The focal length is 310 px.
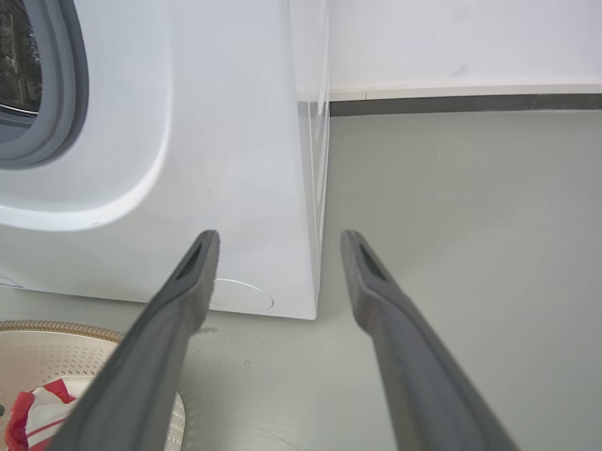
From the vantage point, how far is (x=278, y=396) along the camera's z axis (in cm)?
42.6

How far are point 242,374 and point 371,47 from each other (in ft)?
2.380

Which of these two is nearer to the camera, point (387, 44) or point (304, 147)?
point (304, 147)

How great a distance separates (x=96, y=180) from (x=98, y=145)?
0.171 ft

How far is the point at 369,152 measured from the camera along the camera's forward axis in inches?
29.19

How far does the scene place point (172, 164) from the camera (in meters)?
0.236

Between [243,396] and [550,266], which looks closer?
[243,396]

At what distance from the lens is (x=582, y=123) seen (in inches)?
28.74

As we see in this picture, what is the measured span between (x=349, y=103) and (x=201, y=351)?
692mm

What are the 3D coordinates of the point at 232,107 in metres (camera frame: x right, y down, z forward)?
(-0.044, -0.076, 0.194)

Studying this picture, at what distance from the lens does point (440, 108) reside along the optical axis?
31.26 inches

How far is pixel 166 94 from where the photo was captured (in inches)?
7.66

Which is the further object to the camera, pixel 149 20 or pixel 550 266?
pixel 550 266

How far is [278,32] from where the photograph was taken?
159 millimetres

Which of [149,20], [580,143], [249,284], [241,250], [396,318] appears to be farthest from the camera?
[580,143]

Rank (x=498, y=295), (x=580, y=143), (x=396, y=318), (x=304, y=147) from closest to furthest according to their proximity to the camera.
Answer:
(x=396, y=318)
(x=304, y=147)
(x=498, y=295)
(x=580, y=143)

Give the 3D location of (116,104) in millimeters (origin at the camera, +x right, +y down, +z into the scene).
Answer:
(-141, -93, 221)

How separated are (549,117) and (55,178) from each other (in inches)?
38.56

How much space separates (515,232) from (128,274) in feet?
2.085

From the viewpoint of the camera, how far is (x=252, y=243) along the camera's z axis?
315mm

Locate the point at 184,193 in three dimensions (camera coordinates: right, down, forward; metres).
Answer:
(-0.102, -0.029, 0.262)

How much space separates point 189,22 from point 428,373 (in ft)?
0.611

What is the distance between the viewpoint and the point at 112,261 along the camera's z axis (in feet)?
1.251
